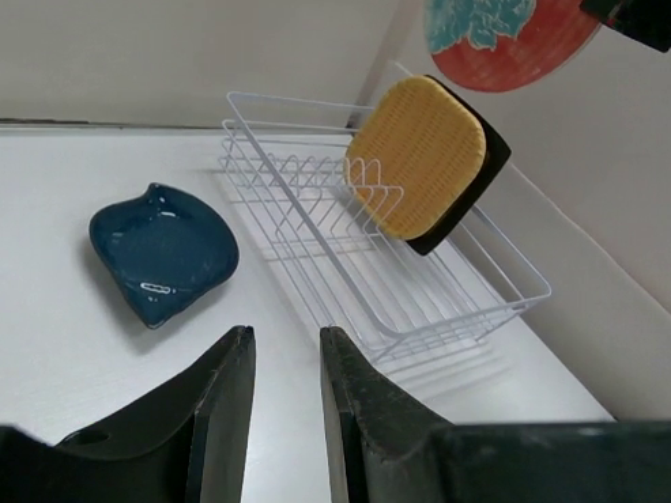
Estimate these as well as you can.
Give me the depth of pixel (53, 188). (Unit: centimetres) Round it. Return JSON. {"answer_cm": 59}
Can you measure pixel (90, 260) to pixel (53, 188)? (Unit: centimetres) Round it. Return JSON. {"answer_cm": 11}
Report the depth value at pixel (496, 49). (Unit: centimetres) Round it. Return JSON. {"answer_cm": 56}
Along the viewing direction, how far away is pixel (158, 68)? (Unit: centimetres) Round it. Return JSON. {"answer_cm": 73}
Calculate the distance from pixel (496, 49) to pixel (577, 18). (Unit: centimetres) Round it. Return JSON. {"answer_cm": 8}
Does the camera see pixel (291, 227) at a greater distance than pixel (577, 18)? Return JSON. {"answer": true}
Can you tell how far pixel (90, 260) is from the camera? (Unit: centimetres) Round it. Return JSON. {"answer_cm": 54}
